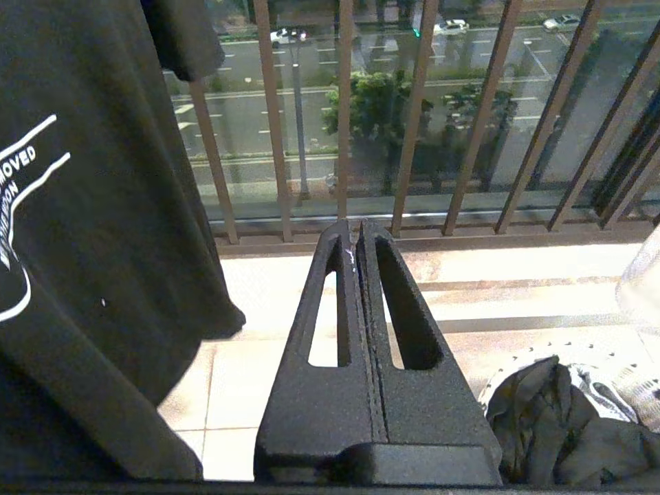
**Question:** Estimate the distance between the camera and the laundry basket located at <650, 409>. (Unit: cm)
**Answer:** Roughly 85.9 centimetres

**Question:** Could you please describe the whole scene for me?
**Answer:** A black gripper reaches out over a light tiled floor, with a dark garment hanging on the left and a pale basket of clothes at the lower right. Beyond a row of brown railing bars, a wide road with a few cars and some green trees can be seen below.

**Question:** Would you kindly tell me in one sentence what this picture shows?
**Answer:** It shows a black gripper on what looks like a balcony, with laundry nearby and a road visible through the railing.

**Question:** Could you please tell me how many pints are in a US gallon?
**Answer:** Eight pints

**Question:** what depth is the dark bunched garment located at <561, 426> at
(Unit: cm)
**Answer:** Roughly 84.5 centimetres

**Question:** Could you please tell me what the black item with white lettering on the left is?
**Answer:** It is a hanging black garment that looks like a shirt.

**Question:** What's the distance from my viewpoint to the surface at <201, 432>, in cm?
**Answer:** Roughly 111.0 centimetres

